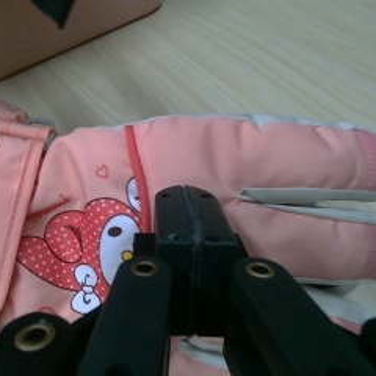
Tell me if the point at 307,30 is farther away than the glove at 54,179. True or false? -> True
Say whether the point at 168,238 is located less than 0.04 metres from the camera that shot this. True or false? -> False
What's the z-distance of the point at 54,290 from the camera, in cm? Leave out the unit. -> 10.8
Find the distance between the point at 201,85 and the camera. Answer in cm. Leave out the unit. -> 27.7
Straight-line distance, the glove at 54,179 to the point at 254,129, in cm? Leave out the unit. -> 7.1
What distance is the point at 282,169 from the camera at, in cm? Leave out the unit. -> 10.7
